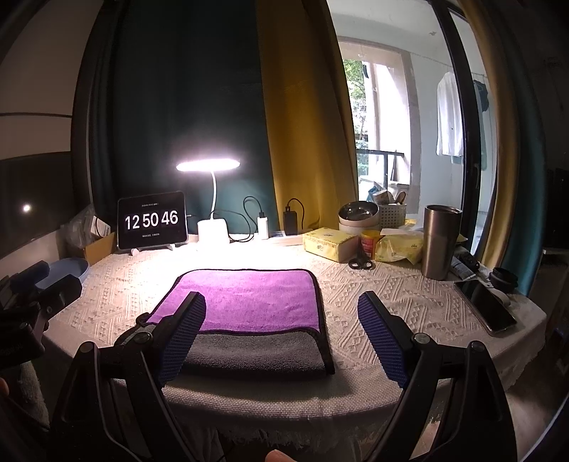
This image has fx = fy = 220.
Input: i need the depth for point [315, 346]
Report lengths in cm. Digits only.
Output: 25.0
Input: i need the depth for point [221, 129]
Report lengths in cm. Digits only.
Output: 60.9
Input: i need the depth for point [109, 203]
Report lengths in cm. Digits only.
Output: 65.1
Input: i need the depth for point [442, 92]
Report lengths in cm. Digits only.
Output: 125.5
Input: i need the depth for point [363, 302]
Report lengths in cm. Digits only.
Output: 10.7
